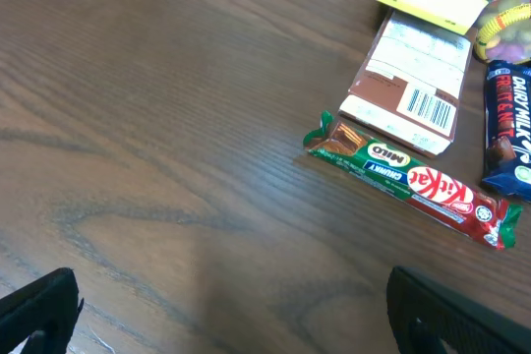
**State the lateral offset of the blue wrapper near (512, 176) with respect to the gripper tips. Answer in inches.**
7.4in to the right.

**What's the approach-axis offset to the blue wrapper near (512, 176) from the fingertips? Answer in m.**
0.118m.

